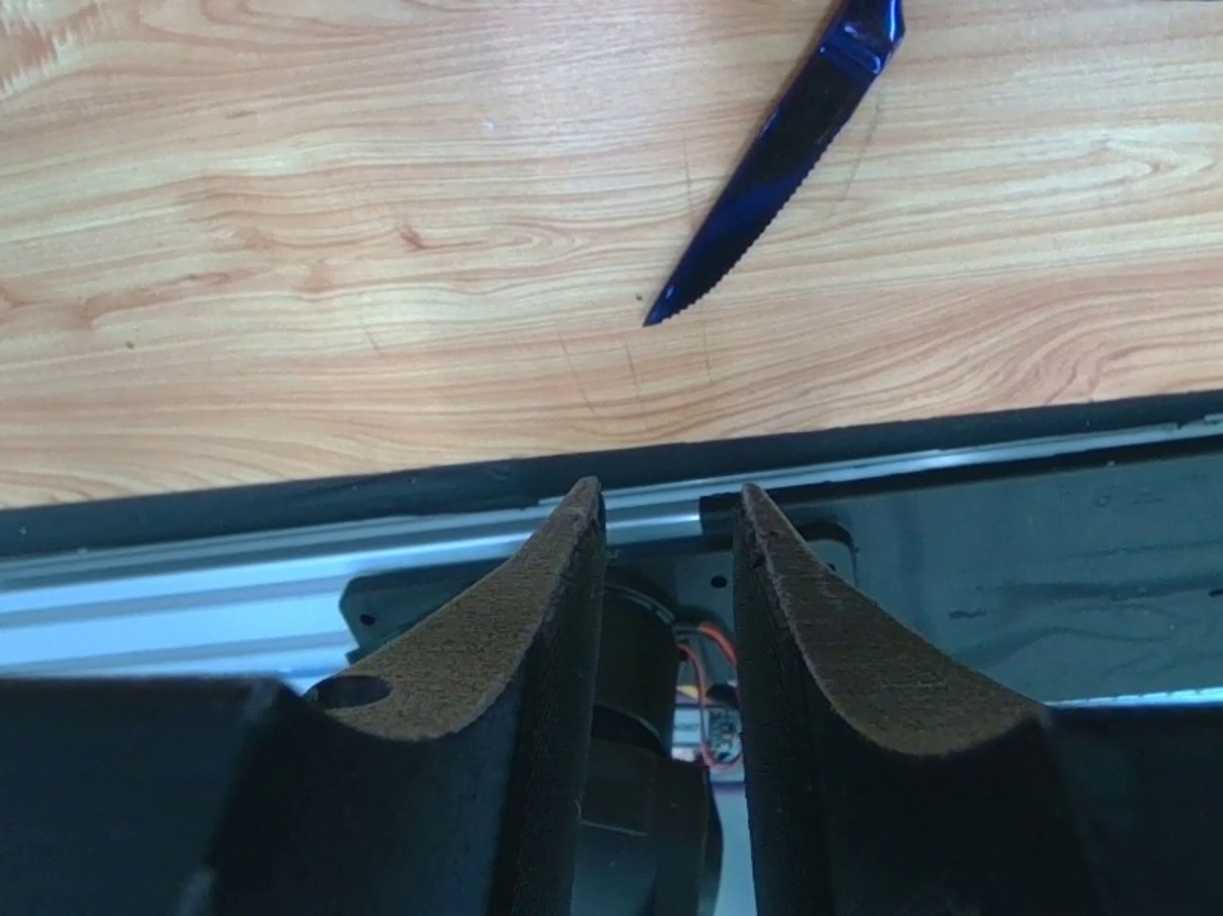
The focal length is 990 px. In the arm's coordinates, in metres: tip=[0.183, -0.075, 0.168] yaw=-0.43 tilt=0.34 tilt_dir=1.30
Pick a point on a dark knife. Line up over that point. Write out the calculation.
Dark knife: pixel (859, 41)
Where the gripper would land: (706, 155)
Offset right in the picture ≈ 0.041 m
Offset up in the picture ≈ 0.034 m
Picture right, in the arm's axes = (cos(yaw), sin(yaw)) = (cos(-0.43), sin(-0.43)) = (0.909, -0.417)
Picture up, in the arm's axes = (-sin(yaw), cos(yaw)) = (0.417, 0.909)
Move = offset right × picture right + offset up × picture up = 0.041 × (0.909, -0.417) + 0.034 × (0.417, 0.909) = (0.051, 0.014) m
Target = tip + move = (0.183, -0.075) + (0.051, 0.014) = (0.234, -0.061) m
Length of the move = √(0.051² + 0.014²) = 0.053 m
Lined up before the move (within 0.02 m)? 0.053 ≥ 0.02, so no
